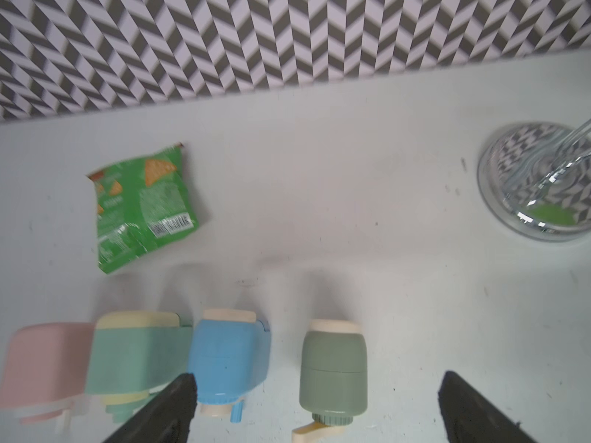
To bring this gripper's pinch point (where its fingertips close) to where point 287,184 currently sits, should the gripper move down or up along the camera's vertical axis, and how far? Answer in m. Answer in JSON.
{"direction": "up", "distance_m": 0.102}

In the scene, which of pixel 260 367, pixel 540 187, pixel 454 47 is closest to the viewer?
pixel 260 367

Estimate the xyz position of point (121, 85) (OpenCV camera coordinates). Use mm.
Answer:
(-272, -197, 411)

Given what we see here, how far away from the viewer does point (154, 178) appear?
31.8cm

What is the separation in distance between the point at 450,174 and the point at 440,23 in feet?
0.638

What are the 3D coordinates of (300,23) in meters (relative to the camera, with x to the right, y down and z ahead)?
(0.008, -0.245, 0.345)

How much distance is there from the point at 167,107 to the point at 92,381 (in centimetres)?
36.9

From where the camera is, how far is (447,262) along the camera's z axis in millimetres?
289

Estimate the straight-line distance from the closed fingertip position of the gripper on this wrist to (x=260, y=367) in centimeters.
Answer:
16.5

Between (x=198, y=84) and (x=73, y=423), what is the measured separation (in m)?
0.443

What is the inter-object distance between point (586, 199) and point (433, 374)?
0.860 ft

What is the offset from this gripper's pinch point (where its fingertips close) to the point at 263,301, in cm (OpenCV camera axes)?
(-4.0, 3.4, 19.9)

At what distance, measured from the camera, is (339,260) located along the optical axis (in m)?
0.301

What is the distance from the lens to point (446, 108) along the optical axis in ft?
1.225

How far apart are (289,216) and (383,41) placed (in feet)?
0.893

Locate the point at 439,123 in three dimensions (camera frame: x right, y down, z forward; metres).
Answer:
(0.211, -0.134, 0.365)

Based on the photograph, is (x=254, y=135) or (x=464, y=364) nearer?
(x=464, y=364)

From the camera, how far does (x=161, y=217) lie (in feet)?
0.982

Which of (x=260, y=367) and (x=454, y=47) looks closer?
(x=260, y=367)

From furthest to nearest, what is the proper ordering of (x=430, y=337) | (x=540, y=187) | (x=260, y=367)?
(x=540, y=187)
(x=430, y=337)
(x=260, y=367)

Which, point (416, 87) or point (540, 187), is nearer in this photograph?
point (540, 187)

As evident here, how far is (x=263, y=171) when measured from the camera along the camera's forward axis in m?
0.359

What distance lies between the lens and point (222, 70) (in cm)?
39.3

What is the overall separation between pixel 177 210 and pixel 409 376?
1.032 feet

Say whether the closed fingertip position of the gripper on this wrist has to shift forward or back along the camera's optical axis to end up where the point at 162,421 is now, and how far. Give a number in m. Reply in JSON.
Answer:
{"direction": "back", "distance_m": 0.020}

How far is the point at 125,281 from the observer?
1.040 ft

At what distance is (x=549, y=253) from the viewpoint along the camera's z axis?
28.0cm
